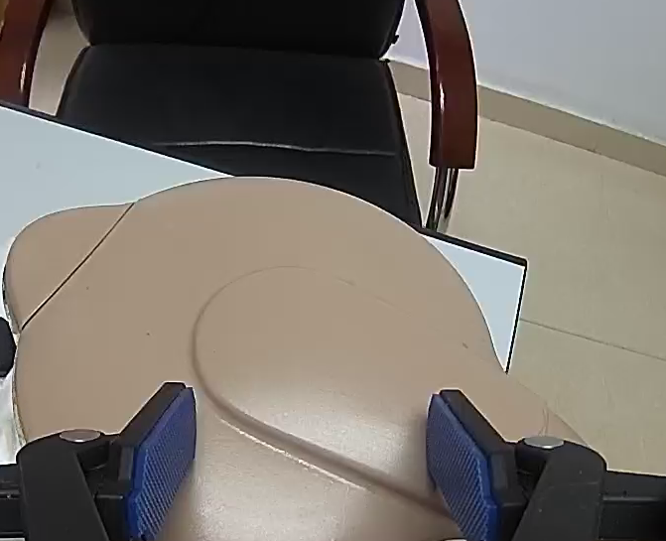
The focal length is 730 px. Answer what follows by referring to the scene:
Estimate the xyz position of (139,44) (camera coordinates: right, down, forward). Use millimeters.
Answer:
(-299, -350, 1083)

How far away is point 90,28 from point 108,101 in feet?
0.506

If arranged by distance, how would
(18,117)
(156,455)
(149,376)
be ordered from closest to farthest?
1. (156,455)
2. (149,376)
3. (18,117)

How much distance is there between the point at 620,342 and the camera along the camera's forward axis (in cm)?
142.3

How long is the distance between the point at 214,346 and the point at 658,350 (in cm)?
145.3

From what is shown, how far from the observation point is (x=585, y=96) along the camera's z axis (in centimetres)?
169.3

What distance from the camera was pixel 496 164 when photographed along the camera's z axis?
66.65 inches

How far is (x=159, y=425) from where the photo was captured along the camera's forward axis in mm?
117

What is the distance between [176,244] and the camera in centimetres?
18.6

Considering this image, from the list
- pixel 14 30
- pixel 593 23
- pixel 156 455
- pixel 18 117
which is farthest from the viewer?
pixel 593 23

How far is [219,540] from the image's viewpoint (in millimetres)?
140

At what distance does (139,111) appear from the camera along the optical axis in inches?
38.95

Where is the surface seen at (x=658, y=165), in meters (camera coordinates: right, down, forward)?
(0.832, -0.260, 1.749)

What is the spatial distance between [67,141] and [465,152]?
0.463 m

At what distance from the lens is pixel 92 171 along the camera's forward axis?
52.5 centimetres

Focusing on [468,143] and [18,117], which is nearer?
[18,117]

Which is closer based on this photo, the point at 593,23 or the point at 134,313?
the point at 134,313

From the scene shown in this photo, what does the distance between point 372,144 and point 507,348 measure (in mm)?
576

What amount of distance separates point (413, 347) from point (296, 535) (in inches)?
2.01

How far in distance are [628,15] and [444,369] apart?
158.3 centimetres

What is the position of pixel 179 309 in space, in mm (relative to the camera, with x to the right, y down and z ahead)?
(-36, 9, 172)

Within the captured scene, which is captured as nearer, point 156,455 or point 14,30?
point 156,455

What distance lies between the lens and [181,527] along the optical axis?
140 millimetres
